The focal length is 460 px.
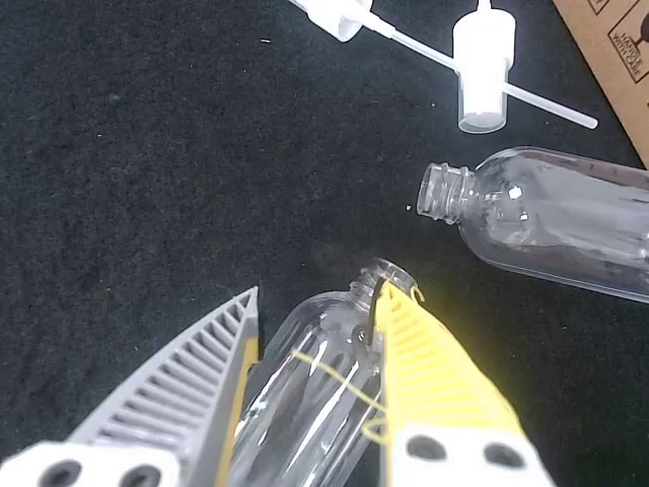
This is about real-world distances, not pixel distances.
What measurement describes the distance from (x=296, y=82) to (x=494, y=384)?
141 millimetres

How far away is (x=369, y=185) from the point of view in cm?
18.3

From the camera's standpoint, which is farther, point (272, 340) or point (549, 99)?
point (549, 99)

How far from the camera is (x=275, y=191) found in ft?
0.601

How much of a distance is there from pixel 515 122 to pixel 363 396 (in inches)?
4.95

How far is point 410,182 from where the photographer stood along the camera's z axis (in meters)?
0.184

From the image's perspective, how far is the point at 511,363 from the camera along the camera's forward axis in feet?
0.544

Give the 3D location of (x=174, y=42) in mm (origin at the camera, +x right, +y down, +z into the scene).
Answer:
(-60, -85, 202)

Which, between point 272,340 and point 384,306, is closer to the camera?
point 384,306

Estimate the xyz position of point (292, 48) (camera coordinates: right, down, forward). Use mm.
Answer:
(-8, -81, 200)

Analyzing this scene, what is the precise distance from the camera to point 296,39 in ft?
0.660

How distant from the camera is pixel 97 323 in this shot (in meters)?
0.171

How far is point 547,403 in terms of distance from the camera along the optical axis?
162 mm

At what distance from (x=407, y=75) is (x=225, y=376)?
0.500 ft

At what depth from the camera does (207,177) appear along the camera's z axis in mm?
185

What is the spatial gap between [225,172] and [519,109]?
0.406 ft

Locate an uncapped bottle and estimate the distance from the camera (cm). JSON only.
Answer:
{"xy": [313, 375], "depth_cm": 15.0}

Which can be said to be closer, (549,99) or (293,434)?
(293,434)
